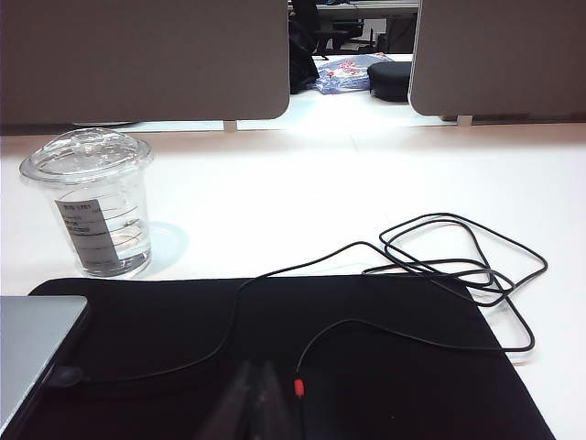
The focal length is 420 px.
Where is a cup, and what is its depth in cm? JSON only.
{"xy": [88, 170], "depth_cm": 31.0}
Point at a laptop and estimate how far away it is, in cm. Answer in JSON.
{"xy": [39, 325], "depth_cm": 28.2}
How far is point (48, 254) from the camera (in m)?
0.397
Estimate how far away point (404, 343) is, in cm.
28.8
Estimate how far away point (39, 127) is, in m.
0.712
